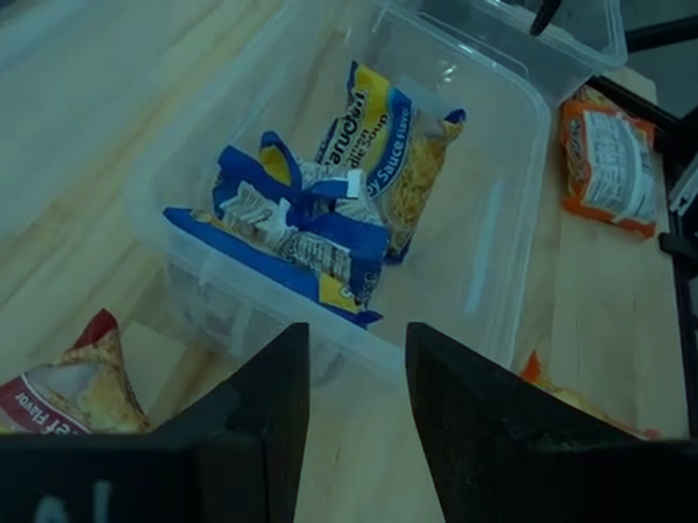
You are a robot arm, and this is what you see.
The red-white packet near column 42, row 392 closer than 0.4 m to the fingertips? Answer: yes
